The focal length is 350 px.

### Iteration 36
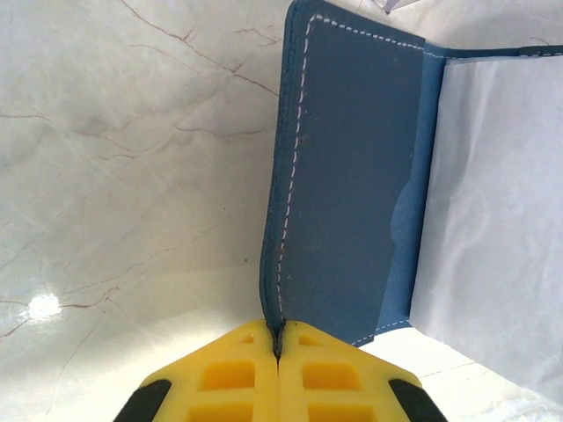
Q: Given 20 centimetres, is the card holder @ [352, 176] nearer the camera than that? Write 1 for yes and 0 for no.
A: 1

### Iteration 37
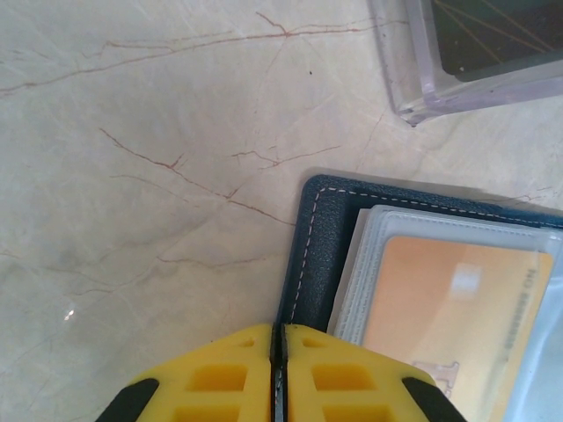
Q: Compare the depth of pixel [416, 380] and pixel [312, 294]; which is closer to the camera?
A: pixel [416, 380]
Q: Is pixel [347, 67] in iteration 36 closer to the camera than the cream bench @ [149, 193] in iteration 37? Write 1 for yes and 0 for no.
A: 0

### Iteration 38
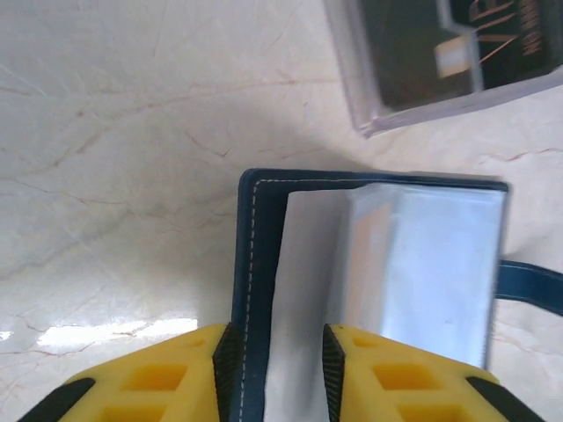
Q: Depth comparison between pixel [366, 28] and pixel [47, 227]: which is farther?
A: pixel [366, 28]
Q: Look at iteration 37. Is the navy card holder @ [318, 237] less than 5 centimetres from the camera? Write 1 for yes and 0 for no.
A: 0
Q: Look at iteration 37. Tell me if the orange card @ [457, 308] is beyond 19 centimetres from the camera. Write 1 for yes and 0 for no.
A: 0
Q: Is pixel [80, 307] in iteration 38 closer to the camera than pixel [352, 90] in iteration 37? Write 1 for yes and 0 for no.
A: 0
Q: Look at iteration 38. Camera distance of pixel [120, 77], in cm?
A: 11.7 centimetres
